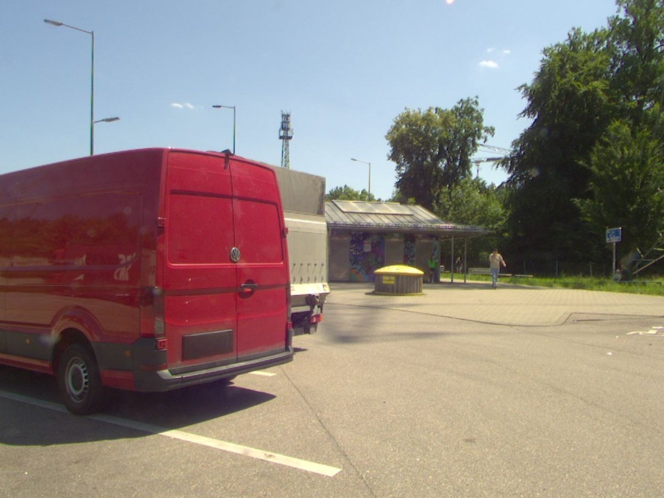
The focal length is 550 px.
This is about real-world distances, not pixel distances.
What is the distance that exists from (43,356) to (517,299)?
17.2 metres

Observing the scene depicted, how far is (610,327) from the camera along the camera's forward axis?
12703 millimetres

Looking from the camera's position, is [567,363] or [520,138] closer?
[567,363]

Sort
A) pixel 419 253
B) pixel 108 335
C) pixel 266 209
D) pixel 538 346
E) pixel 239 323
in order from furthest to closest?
pixel 419 253, pixel 538 346, pixel 266 209, pixel 239 323, pixel 108 335

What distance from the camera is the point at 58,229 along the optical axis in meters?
5.76

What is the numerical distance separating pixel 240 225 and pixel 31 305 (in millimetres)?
2472

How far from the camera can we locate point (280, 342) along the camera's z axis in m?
6.04

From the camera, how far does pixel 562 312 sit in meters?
15.8

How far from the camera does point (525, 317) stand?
1463 centimetres

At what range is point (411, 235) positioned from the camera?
3027 cm

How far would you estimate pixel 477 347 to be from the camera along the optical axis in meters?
9.66

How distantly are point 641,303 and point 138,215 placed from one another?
18.3m

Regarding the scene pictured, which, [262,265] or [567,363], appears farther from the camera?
[567,363]

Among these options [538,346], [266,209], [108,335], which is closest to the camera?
[108,335]

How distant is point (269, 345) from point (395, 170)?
210 ft

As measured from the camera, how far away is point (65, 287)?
18.1ft

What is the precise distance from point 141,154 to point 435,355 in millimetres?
5631

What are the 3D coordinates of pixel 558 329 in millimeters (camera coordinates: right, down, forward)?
(5005, 1698, 12212)

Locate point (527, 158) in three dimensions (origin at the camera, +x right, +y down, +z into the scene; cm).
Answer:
(1729, -772, 4916)

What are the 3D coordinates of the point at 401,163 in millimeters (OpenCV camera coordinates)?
(8616, -10092, 68523)

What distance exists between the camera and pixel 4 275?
6.35 m

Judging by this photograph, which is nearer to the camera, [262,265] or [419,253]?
[262,265]

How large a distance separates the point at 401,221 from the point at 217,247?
81.2 ft
